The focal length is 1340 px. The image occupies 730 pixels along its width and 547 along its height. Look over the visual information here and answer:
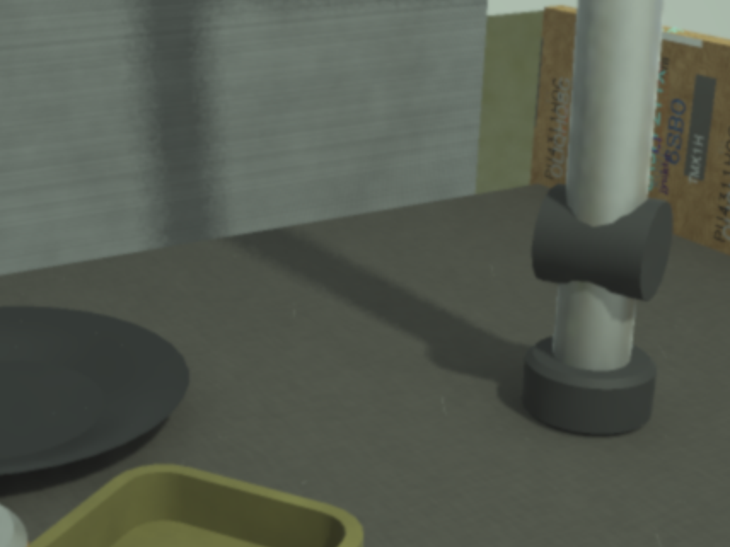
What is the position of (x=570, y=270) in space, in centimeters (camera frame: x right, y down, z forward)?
(11.0, -0.2, 73.7)

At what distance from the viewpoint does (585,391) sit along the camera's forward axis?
74.4 centimetres

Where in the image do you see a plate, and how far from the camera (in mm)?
(38, 384), 779 mm

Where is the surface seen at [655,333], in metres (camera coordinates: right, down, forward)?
(0.189, 0.039, 0.903)

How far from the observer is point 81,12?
1.052 metres

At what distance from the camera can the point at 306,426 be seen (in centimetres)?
75.2

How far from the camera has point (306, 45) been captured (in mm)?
1179

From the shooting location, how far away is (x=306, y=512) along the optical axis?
2.003 feet

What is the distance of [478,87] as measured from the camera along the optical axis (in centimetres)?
130.1

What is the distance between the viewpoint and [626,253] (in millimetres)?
718

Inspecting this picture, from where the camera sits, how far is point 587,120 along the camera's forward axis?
708mm
